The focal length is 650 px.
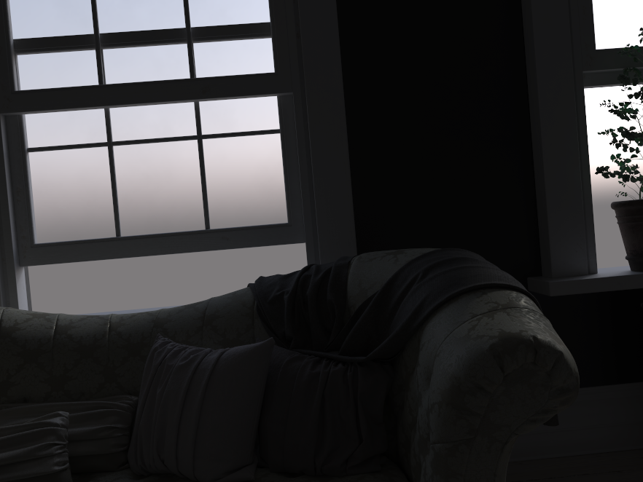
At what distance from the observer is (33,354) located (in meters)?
2.50

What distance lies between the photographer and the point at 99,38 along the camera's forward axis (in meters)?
3.08

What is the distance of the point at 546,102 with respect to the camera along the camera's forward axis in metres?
3.08

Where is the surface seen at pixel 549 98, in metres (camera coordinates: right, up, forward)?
(1.09, 0.68, 3.08)

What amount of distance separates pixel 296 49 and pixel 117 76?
2.80 feet

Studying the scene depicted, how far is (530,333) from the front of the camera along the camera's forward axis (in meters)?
1.55

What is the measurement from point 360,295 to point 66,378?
1163 millimetres

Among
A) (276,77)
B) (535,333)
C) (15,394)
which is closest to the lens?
(535,333)

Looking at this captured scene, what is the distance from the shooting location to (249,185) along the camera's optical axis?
3.16 metres

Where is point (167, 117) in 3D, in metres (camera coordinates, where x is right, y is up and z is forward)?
(-0.74, 0.60, 3.15)

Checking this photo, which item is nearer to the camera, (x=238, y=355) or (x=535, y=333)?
(x=535, y=333)

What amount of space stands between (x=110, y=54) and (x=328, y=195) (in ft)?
4.02

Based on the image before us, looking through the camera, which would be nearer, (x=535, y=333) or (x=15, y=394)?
(x=535, y=333)

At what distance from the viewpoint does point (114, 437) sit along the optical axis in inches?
90.7

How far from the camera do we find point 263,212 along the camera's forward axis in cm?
317

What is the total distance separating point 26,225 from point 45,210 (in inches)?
4.3

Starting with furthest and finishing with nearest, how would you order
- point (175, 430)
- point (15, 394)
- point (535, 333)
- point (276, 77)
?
point (276, 77)
point (15, 394)
point (175, 430)
point (535, 333)

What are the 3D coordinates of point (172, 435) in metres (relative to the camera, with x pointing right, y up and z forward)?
(-0.49, -0.63, 2.12)

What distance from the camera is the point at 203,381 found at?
2.16 m

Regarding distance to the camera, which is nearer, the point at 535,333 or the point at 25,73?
the point at 535,333

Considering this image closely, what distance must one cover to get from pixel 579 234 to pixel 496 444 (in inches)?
72.2

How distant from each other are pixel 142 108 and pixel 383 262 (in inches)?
59.9

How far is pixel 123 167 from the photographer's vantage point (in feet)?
10.3
